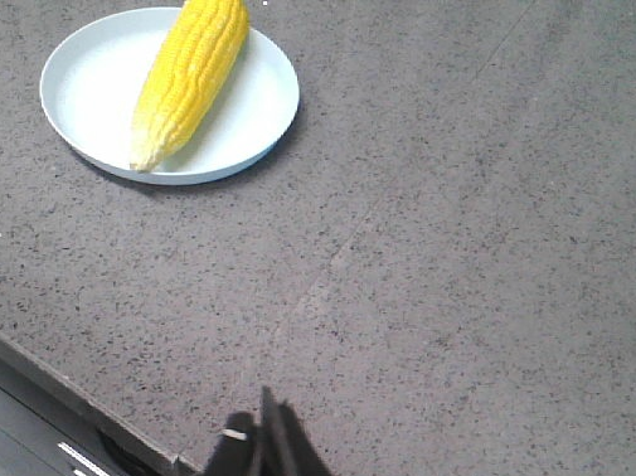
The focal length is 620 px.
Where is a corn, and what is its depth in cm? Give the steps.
Position in the image: (202, 44)
Endpoints: (152, 67), (214, 98)
Apparent size = √((214 − 152)² + (98 − 67)²) = 69 px
Actual size ≈ 4.6 cm
Distance from the camera = focal length × actual size ÷ apparent size = 620 × 4.6 ÷ 69 = 41.3 cm
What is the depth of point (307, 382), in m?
0.35
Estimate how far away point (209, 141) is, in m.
0.44
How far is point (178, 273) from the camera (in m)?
0.38
